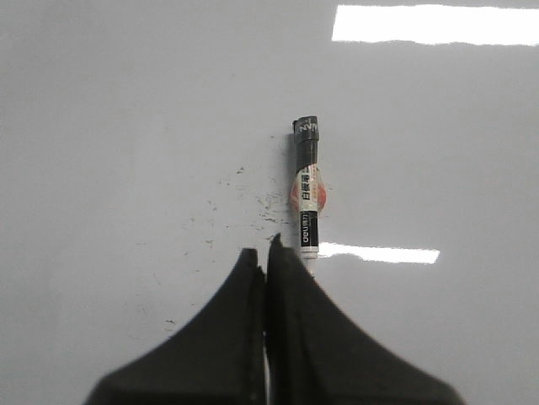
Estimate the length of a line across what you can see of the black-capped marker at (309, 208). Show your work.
True span ≈ 12.6 cm
Endpoints: (305, 117), (313, 269)
Apparent span = sqrt((313 - 305)^2 + (269 - 117)^2) = 152 px
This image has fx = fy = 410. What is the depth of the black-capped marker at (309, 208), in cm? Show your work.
Depth = focal length * true span / apparent span = 410 * 12.6 / 152 = 34.0 cm
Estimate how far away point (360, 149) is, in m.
0.365
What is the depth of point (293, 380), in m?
0.068
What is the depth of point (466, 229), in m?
0.350
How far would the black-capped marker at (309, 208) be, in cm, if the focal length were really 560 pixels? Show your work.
Depth = focal length * true span / apparent span = 560 * 12.6 / 152 = 46.4 cm
